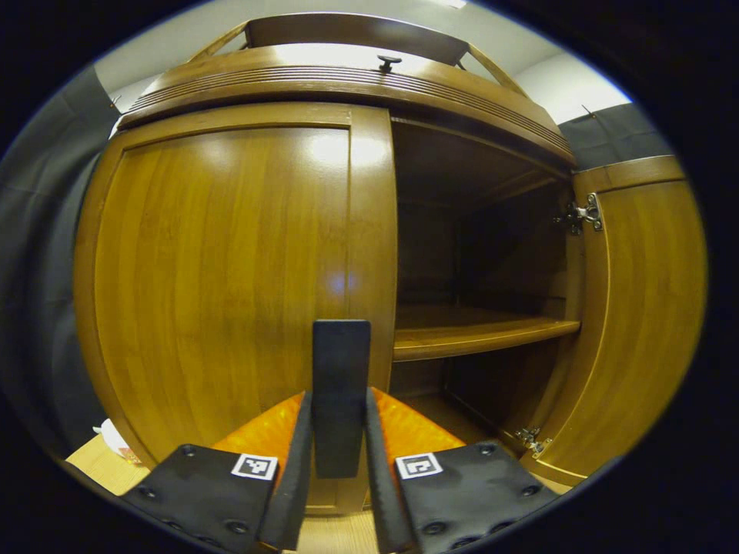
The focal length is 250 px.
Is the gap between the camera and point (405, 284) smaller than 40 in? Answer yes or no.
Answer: yes
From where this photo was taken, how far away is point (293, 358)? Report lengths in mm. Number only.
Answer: 148
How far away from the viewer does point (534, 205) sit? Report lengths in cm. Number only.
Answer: 30
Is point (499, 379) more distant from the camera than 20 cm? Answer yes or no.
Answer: yes
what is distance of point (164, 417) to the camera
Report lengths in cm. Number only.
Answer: 12
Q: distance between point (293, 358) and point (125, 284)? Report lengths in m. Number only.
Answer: 0.14
